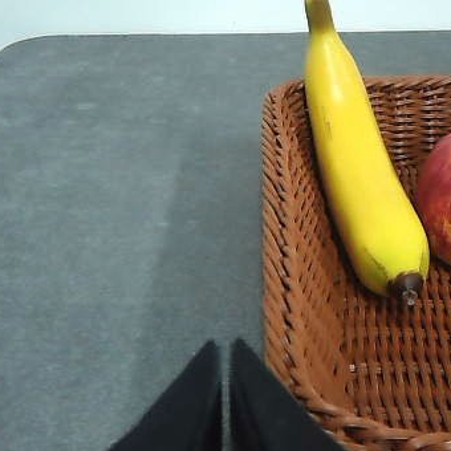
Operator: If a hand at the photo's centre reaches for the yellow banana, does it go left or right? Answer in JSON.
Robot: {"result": "right"}
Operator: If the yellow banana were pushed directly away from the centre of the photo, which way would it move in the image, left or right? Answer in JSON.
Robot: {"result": "right"}
